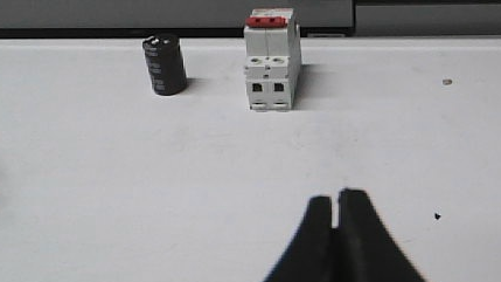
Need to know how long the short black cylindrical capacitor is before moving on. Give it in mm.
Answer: I'd put the short black cylindrical capacitor at 53 millimeters.
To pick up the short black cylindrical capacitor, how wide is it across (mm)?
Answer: I'd say 28 millimeters.
